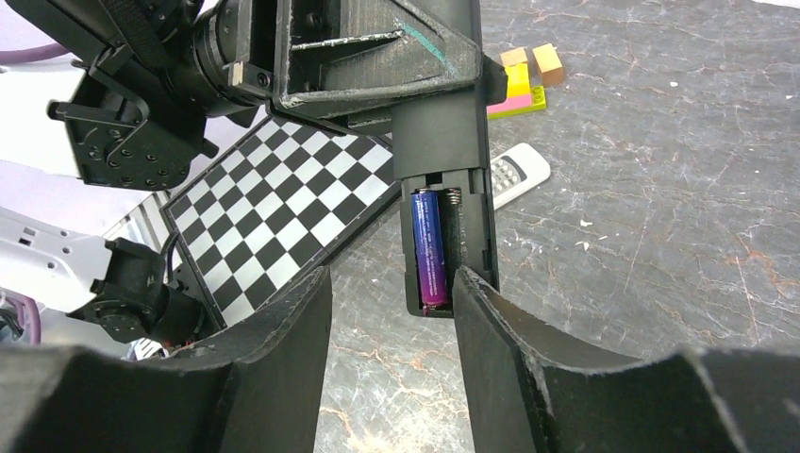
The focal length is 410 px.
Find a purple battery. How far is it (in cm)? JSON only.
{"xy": [428, 245], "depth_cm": 15.2}
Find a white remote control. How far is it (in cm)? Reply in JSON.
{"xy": [521, 167], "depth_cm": 44.4}
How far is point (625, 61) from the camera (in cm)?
48.9
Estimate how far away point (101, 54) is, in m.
0.219
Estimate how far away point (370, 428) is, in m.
0.375
